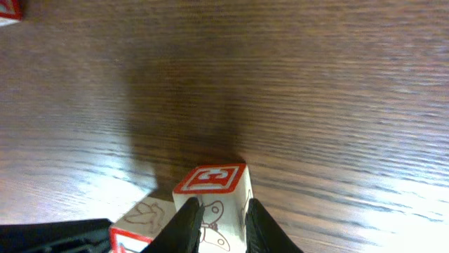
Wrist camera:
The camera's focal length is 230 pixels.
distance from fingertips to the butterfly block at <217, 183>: 1.2 cm
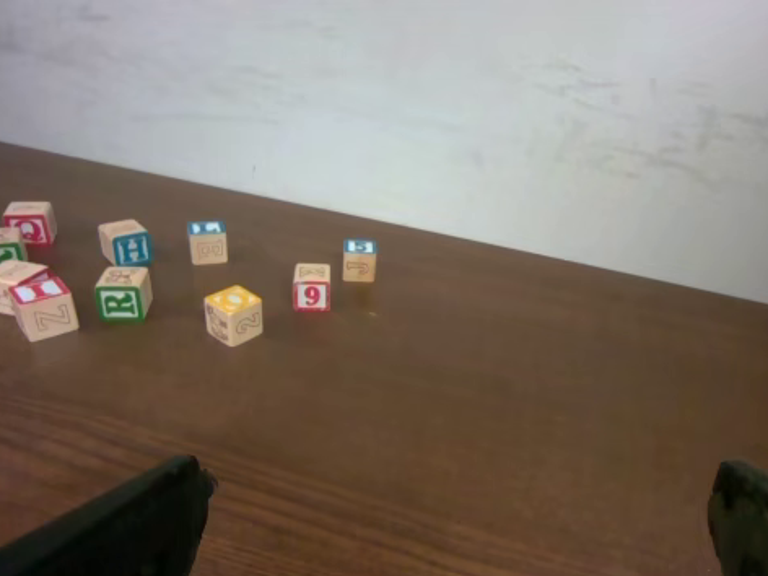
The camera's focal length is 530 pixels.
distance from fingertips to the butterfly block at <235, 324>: 33.2 cm
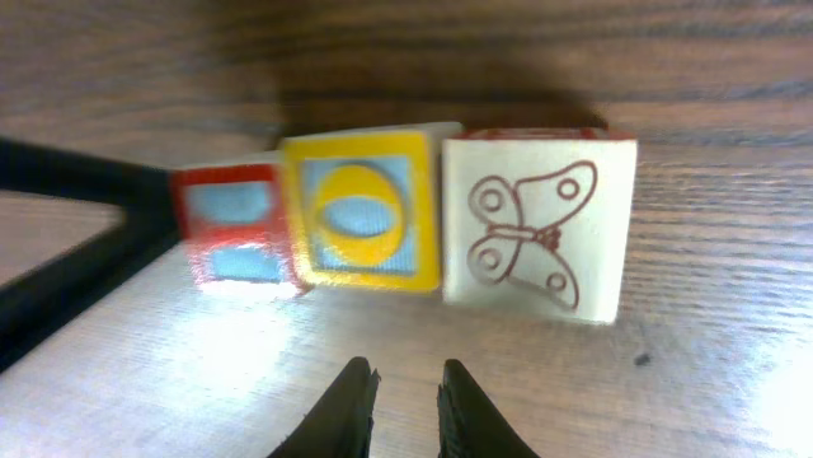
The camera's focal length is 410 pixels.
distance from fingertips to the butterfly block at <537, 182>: 5.5 cm
